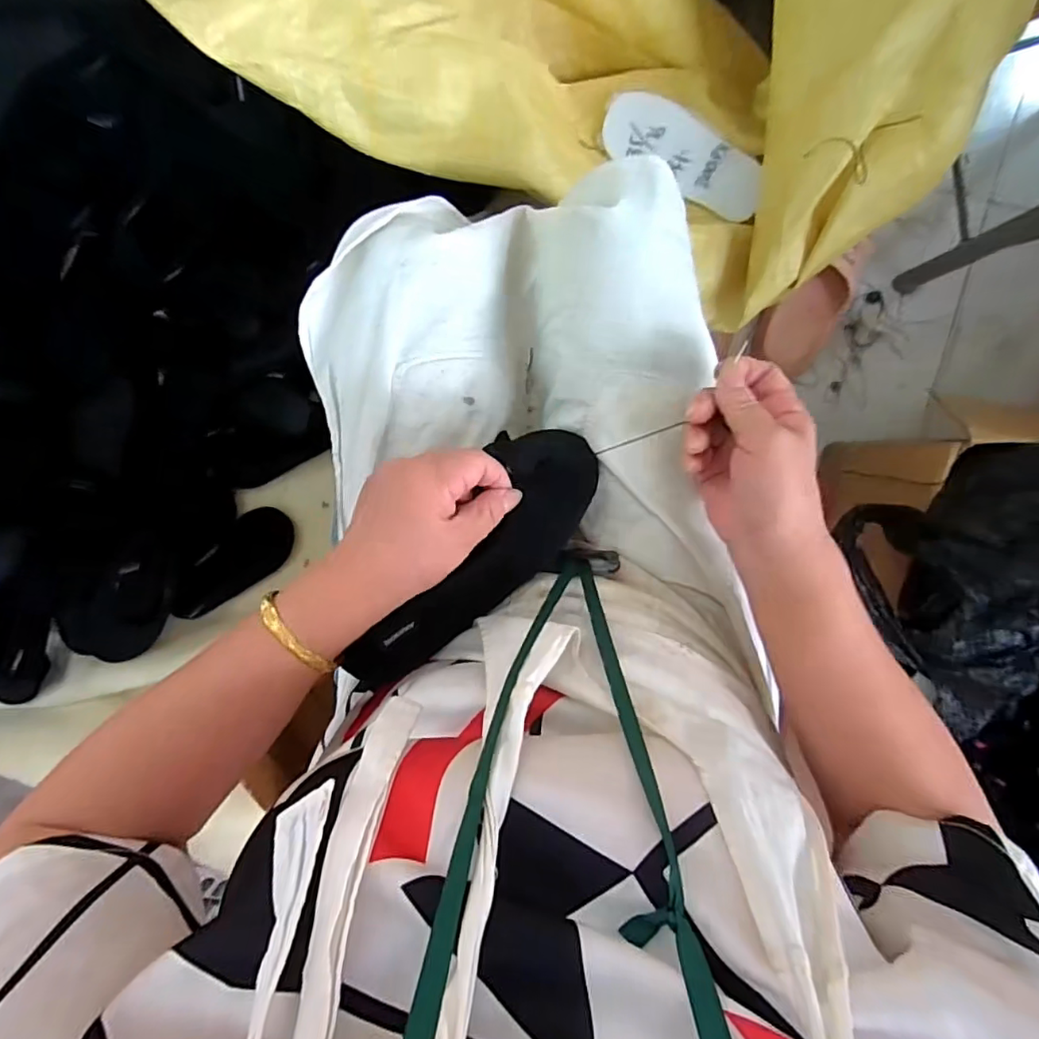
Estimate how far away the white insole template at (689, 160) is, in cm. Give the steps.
Edges: (606, 110), (758, 194)
Real span parallel to the image plane ≈ 19.3 cm
Span in the image = √((758 − 606)² + (194 − 110)²) = 174 px
Focal length ≈ 560 px
Depth = focal length × real span ÷ span in the image = 560 × 19.3 ÷ 174 = 62.1 cm
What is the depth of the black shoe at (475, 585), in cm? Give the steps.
Edges: (557, 429), (374, 690)
Real span parallel to the image plane ≈ 22.0 cm
Span in the image = √((557 − 374)² + (690 − 429)²) = 319 px
Depth = focal length × real span ÷ span in the image = 560 × 22.0 ÷ 319 = 38.6 cm
